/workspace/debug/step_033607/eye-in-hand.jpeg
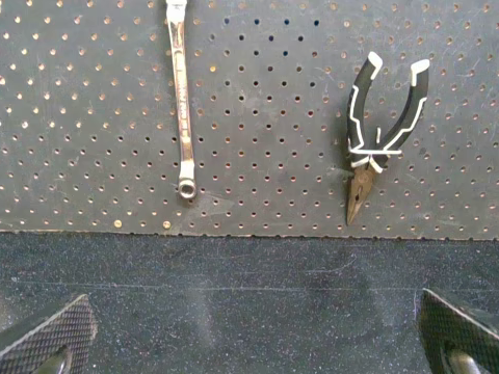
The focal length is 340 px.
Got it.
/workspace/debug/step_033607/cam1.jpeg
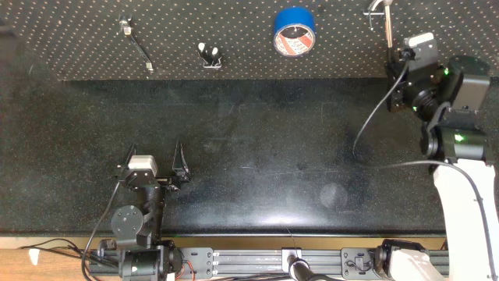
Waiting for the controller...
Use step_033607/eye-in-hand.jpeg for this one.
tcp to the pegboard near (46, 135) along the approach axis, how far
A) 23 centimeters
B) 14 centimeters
A
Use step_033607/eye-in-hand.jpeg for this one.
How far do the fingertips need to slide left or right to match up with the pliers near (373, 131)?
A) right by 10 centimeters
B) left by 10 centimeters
A
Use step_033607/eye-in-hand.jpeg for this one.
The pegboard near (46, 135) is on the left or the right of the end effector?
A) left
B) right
A
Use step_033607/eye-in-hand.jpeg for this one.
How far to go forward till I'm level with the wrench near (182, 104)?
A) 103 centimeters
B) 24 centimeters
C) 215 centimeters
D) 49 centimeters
B
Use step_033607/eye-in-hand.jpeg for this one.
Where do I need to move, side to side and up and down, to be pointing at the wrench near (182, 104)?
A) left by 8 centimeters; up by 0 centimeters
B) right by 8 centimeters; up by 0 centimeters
A
